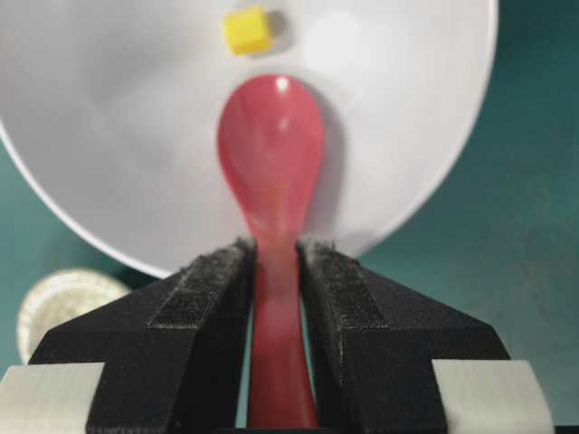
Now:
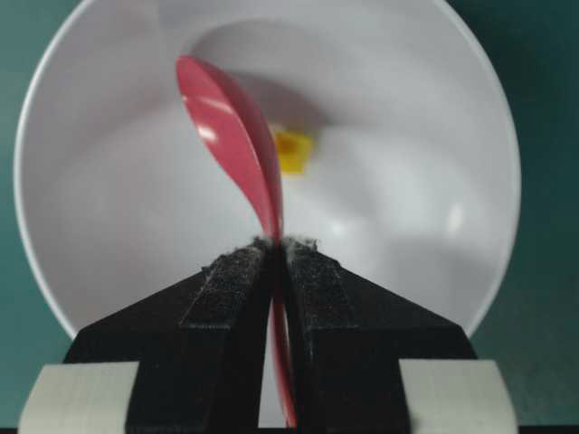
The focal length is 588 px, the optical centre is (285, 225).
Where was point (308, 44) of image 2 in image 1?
out of view
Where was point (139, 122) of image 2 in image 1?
out of view
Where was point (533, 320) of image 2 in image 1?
[534, 185]
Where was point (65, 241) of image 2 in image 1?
[28, 105]
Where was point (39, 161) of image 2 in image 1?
out of view
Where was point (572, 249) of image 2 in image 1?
[573, 103]
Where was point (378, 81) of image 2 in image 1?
out of view
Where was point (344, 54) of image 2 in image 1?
out of view
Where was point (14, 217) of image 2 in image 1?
out of view
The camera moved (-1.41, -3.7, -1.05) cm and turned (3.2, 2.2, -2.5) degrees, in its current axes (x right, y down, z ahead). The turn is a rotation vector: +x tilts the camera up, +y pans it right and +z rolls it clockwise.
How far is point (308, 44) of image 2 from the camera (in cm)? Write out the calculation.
In image 1: out of view, so can't triangulate
Depth by eye: about 20.8 cm
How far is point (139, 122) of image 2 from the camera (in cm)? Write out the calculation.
In image 1: out of view, so can't triangulate
Depth by eye: about 21.2 cm
